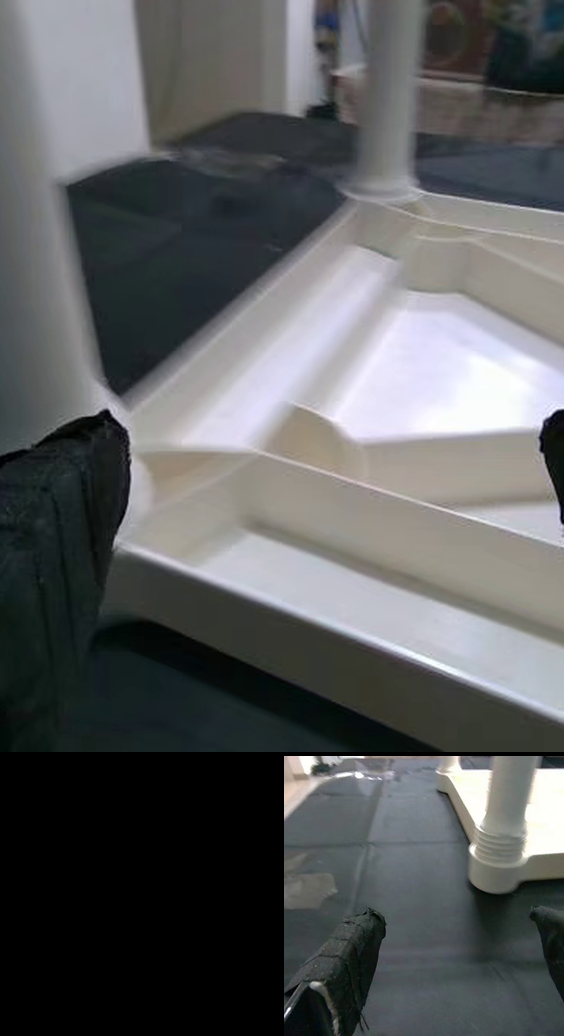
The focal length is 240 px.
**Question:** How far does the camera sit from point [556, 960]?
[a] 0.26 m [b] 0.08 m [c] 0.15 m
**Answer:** b

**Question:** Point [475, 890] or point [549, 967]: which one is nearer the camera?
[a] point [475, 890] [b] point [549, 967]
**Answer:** b

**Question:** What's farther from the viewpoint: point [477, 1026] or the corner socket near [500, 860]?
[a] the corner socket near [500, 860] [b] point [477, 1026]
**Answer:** a

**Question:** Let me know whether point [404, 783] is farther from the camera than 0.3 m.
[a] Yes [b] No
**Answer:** a

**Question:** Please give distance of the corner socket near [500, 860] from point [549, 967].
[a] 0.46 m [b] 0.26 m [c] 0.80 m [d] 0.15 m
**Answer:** d

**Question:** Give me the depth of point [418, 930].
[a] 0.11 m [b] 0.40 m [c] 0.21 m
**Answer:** c

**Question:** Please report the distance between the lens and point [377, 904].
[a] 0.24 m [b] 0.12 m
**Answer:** a

